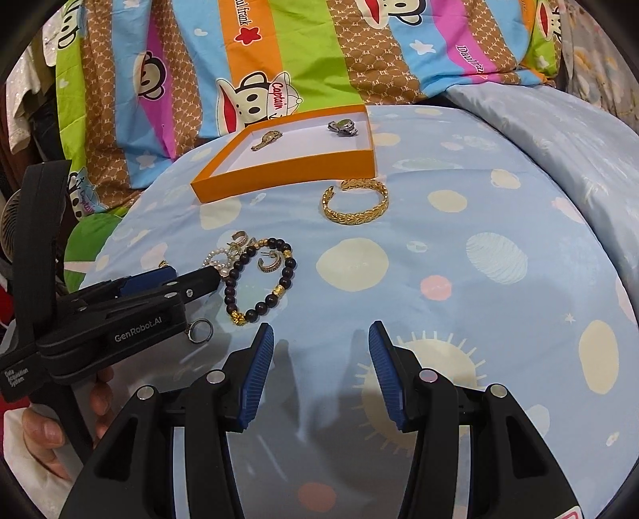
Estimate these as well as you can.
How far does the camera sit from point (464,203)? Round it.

18 centimetres

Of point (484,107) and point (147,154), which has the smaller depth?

Point (484,107)

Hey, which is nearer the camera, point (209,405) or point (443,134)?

Point (209,405)

